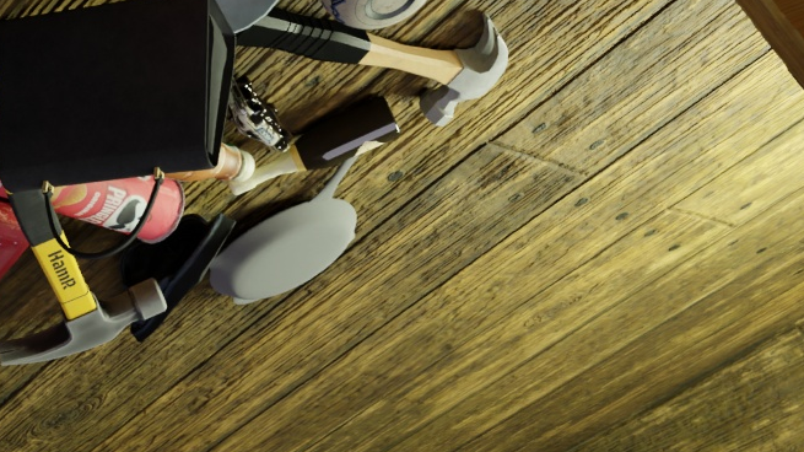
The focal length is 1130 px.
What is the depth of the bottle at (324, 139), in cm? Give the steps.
Edge pixels: (230, 186), (392, 113)
Physical size ~ 18.4 cm
Size in the image = sqrt((392 - 230)**2 + (186 - 113)**2) = 178 px
Depth = focal length * physical size / size in the image = 1130 * 18.4 / 178 = 116.8 cm
